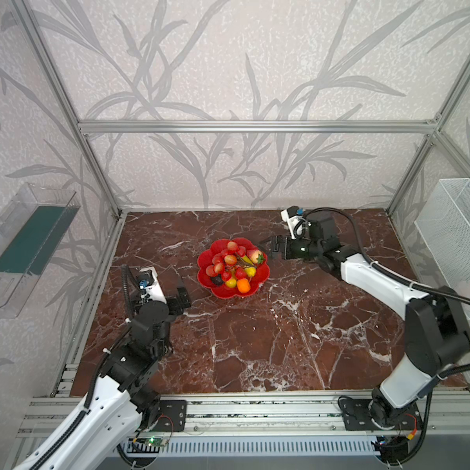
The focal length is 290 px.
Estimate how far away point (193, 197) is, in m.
1.23
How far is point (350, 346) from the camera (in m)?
0.88
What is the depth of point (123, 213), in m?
1.25
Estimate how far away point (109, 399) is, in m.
0.51
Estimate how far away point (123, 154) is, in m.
1.06
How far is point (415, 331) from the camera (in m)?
0.48
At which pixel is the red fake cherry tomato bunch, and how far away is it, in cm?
(226, 264), 95.5 cm
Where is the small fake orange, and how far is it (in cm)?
(243, 284), 95.7 cm
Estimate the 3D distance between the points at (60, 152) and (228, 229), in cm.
63.1
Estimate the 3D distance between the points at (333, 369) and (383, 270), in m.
0.41
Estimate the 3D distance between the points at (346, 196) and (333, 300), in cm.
49.2
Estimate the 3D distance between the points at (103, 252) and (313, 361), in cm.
88.2
